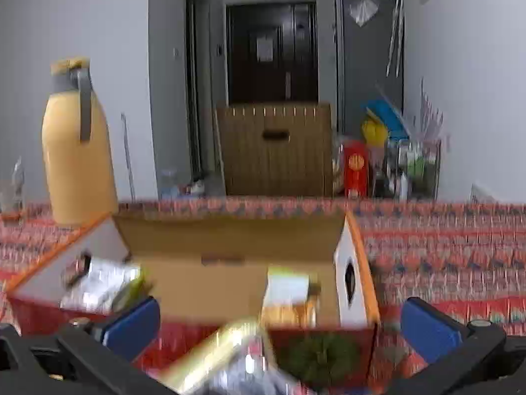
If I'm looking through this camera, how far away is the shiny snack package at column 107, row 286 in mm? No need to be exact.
347
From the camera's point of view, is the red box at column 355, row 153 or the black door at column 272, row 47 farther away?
black door
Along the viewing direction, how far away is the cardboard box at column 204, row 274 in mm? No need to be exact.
452
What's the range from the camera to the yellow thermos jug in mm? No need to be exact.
587
